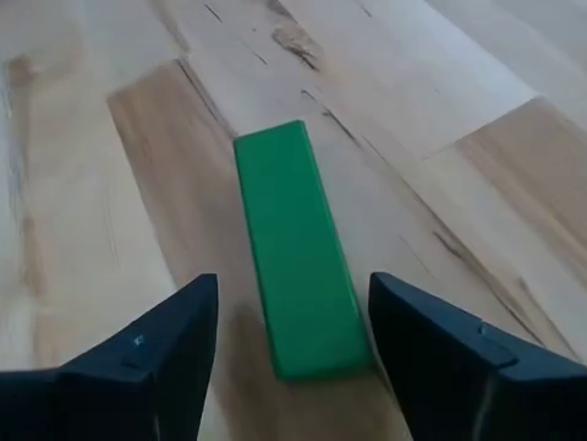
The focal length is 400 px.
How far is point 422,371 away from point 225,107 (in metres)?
0.119

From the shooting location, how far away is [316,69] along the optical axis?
157mm

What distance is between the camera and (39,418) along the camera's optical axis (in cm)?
3.5

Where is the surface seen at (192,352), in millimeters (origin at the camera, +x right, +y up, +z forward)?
(-20, -27, 79)

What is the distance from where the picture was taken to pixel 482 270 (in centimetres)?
11.6

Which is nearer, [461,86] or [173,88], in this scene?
[461,86]

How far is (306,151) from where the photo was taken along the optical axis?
0.403 feet

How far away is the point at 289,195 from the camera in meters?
0.117

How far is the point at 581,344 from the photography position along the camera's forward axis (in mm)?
105

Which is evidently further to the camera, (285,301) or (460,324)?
(285,301)

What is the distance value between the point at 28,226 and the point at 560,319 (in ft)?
0.593

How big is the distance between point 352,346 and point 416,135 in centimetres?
7.6

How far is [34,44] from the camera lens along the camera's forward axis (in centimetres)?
19.8

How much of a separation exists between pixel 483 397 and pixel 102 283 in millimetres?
119

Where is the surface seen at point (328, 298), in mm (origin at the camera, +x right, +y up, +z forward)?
(9, -20, 104)

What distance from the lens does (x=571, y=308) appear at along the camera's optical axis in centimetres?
10.9

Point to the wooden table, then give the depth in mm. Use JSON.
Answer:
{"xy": [48, 245], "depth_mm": 144}

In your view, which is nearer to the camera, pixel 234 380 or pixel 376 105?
pixel 234 380
